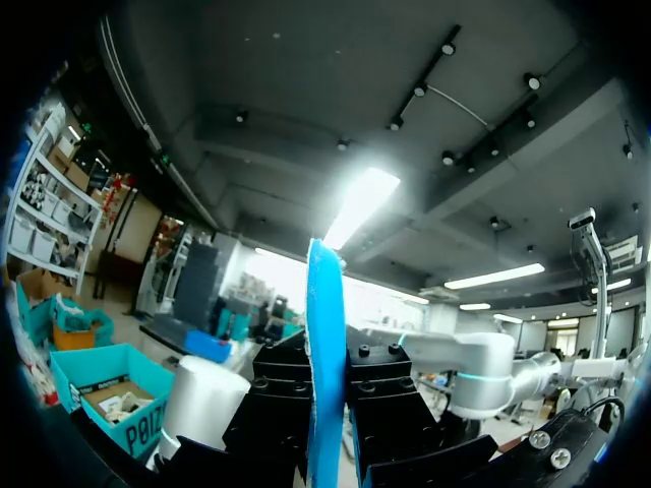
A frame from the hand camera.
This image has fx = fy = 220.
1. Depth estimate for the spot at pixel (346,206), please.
about 217 cm
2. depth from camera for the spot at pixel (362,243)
about 417 cm
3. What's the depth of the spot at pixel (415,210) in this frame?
about 258 cm
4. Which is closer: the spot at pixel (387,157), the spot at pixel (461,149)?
the spot at pixel (461,149)
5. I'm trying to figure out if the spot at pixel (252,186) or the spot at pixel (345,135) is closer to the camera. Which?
the spot at pixel (345,135)
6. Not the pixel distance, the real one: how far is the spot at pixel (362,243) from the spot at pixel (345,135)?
about 237 cm
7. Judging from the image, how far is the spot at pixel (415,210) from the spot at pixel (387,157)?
about 79 cm
